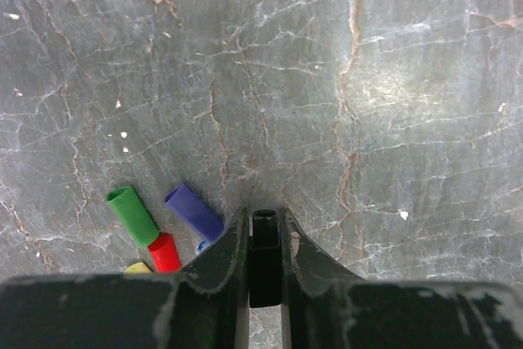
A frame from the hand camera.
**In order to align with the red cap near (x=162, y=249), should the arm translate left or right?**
I'm going with left.

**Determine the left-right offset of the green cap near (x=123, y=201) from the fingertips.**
0.066 meters to the left, roughly.

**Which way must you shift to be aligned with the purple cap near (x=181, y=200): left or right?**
Left!

